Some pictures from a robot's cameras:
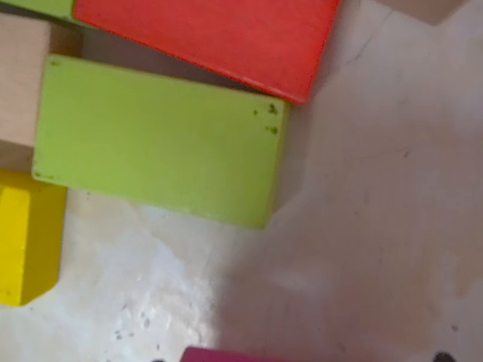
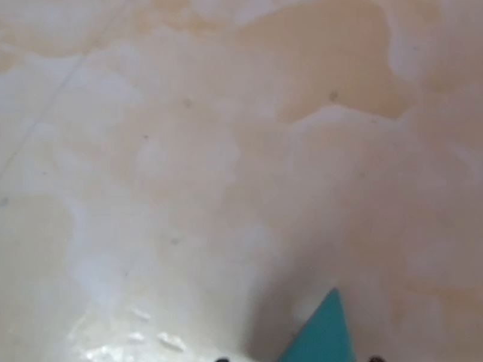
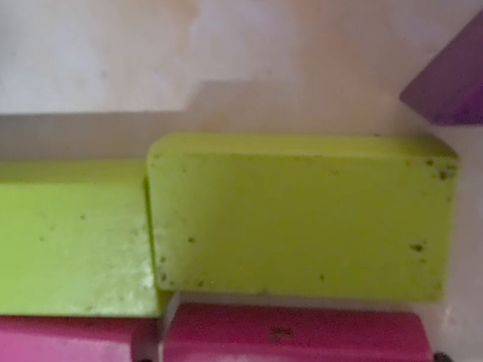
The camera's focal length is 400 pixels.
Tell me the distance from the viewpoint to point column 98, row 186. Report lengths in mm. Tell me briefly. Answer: Roughly 84 millimeters from the viewpoint.
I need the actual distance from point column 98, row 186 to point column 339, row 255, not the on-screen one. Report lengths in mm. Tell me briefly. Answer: Roughly 50 millimeters.
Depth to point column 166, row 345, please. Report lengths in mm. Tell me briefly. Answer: Roughly 94 millimeters.
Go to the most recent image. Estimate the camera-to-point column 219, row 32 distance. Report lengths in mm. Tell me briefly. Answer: Looks like 86 millimeters.
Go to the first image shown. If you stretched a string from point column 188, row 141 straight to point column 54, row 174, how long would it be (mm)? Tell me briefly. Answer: Around 37 millimeters, point to point.
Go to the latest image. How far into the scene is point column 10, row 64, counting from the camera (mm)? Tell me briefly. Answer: Depth: 96 millimeters.
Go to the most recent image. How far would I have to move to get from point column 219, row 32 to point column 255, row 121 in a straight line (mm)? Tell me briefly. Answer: ~19 millimeters
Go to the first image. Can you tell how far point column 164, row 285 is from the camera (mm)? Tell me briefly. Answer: That's 122 millimeters.
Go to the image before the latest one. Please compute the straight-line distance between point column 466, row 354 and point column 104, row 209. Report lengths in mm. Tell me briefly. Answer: My estimate is 101 millimeters.
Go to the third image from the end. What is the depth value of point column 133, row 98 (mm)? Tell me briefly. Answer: Close to 102 millimeters.
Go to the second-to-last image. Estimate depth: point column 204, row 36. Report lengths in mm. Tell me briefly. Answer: The camera is 97 millimeters from point column 204, row 36.
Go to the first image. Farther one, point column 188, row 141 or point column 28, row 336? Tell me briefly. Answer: point column 28, row 336
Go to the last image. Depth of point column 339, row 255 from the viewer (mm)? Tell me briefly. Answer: It's 81 millimeters away.
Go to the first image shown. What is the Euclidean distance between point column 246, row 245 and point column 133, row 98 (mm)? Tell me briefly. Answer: roughly 48 millimeters
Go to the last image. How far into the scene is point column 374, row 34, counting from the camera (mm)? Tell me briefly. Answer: 81 millimeters or so.
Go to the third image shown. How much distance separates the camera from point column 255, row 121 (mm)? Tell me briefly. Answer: Its depth is about 91 millimeters.
